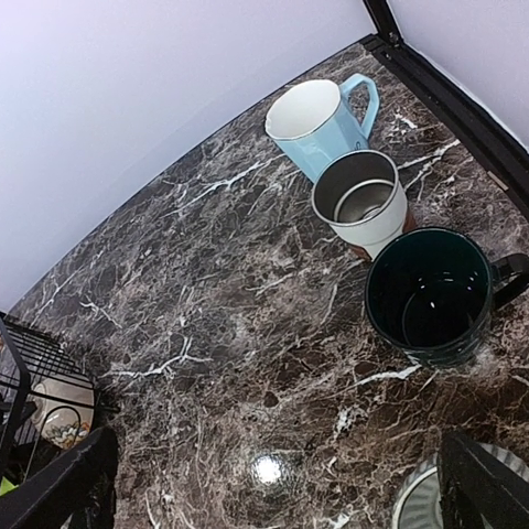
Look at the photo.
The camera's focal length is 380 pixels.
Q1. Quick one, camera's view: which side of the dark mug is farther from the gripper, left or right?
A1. Right.

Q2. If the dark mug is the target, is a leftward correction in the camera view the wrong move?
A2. Yes.

